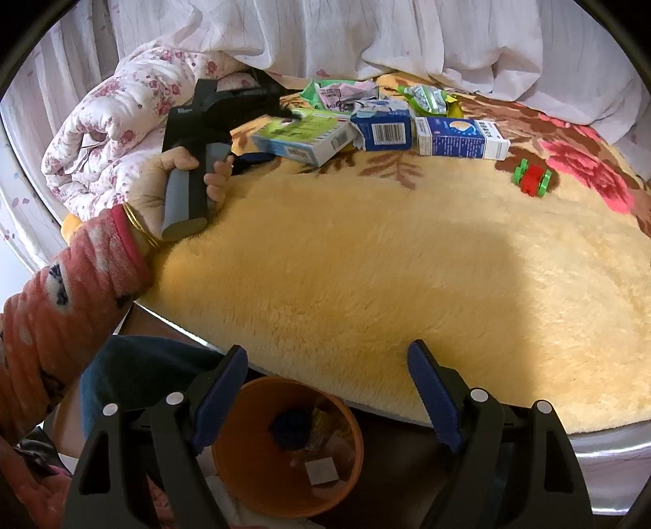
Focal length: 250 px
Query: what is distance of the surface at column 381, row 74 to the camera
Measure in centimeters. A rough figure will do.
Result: 45 cm
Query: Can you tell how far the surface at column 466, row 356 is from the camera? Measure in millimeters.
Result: 104 mm
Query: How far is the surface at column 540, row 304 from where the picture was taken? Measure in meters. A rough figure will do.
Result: 0.10 m
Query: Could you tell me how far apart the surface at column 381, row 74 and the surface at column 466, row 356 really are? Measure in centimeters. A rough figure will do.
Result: 65 cm
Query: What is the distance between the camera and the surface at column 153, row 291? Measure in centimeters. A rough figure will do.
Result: 20 cm
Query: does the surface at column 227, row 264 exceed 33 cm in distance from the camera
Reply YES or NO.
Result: NO
